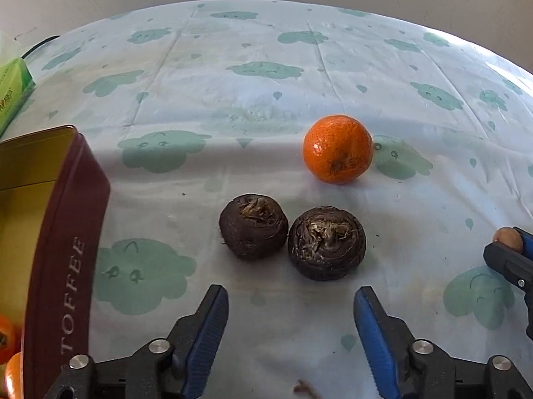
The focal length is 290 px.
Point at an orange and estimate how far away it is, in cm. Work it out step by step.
Location: (337, 149)
Opposite edges: (316, 121), (358, 177)
Apparent size = √((358 - 316)² + (177 - 121)²) = 70 px
Real size ≈ 4.1 cm
Distance = focal length · real size / apparent size = 290 · 4.1 / 70 = 17.0 cm
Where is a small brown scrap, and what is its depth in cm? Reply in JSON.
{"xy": [306, 390], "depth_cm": 11.5}
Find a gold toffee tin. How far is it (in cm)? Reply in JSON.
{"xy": [66, 228], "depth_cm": 10.8}
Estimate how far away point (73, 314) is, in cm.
10.3
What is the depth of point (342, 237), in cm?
13.2
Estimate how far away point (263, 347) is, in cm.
12.5
